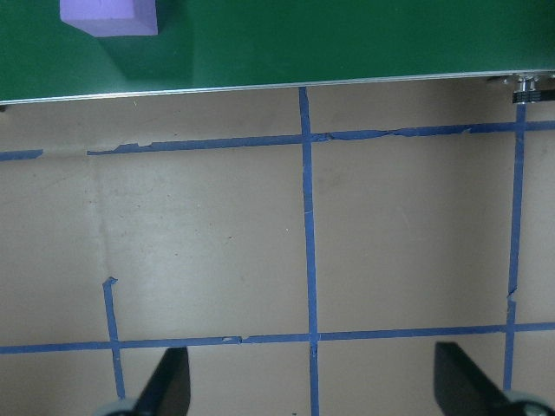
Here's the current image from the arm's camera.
Q: Which object, the spot at pixel (185,121) or the spot at pixel (440,26), has more distance to the camera?
A: the spot at pixel (185,121)
Q: Which object, the spot at pixel (410,225) or the spot at pixel (474,67), has more distance to the camera?
A: the spot at pixel (410,225)
Q: Give me the range from the camera to the spot at pixel (151,321).
A: 491 millimetres
Q: Please tell me the depth of the spot at pixel (413,355) as seen from the camera.
A: 494 millimetres
Q: Find the distance between the spot at pixel (88,328) and the camera.
A: 494 millimetres
